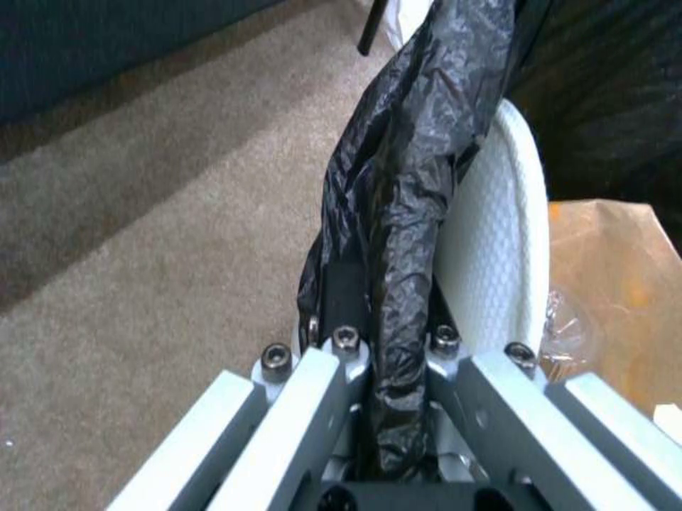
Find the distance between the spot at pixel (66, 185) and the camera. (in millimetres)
408 millimetres
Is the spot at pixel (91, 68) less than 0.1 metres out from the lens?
no
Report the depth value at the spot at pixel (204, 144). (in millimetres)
498 millimetres
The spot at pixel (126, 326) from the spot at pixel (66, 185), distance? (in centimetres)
15.1 centimetres
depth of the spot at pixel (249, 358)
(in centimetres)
42.3 centimetres
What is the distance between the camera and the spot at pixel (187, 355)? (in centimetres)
39.7 centimetres
